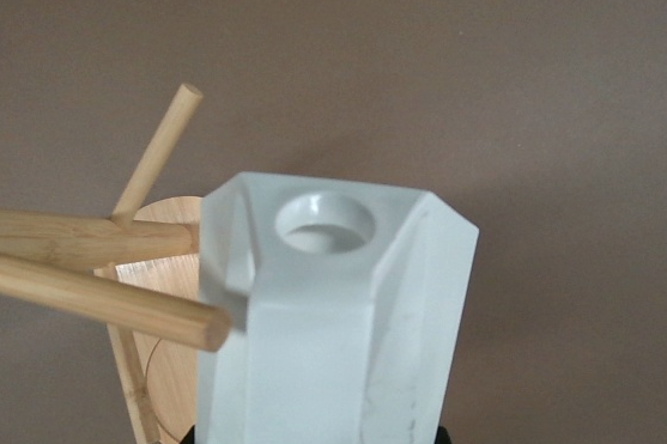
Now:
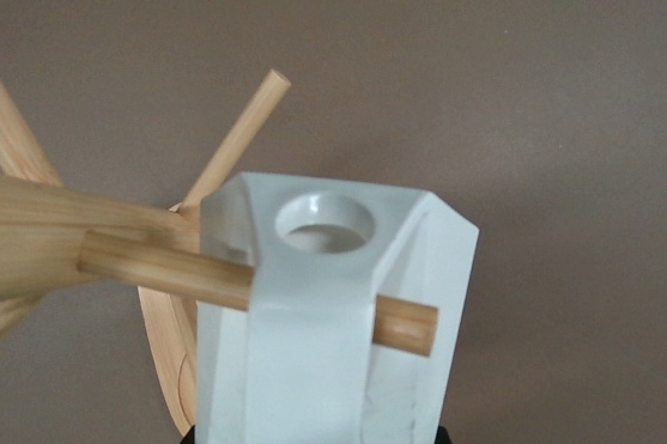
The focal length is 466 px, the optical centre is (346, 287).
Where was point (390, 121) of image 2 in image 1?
[347, 124]
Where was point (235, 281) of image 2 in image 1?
moved
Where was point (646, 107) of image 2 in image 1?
[606, 104]
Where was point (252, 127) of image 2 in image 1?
[168, 138]
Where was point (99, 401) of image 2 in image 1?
[72, 398]
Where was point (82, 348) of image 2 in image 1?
[54, 348]
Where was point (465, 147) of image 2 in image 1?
[422, 148]
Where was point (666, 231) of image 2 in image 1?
[630, 228]
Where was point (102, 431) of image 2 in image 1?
[75, 427]
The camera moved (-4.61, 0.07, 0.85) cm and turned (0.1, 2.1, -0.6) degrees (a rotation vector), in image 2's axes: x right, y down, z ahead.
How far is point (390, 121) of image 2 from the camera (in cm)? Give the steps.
Match in image 1: (347, 124)
Lens distortion: small
Without the rotation = (347, 124) rotated by (-0.1, -2.1, 0.6) degrees = (332, 125)
Shift in x = 332 - 390 = -58 px
Pixels from centre = 332 - 346 = -14 px
Depth = (focal length * move right - pixels from centre * move ahead) / shift = (466 * (-4.61) - (-14) * 0.85) / (-58) = (-2148.26 - (-11.9)) / (-58) = -2136.36 / (-58) = 36.8 cm
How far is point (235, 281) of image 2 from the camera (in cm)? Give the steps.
Match in image 1: it moved, so can't triangulate
Depth: about 9.3 cm
